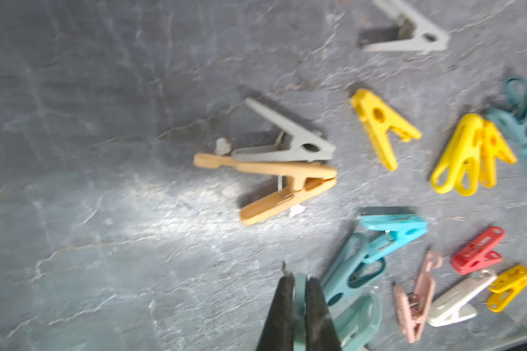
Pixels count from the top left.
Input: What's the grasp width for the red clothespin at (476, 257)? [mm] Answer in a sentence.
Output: The real-world width of the red clothespin at (476, 257) is close to 28 mm.
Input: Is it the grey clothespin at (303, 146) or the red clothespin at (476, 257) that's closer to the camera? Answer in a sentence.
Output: Of the grey clothespin at (303, 146) and the red clothespin at (476, 257), nearest the camera position is the grey clothespin.
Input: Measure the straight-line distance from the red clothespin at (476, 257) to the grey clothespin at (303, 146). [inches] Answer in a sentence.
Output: The vector from the red clothespin at (476, 257) to the grey clothespin at (303, 146) has a length of 7.8 in.
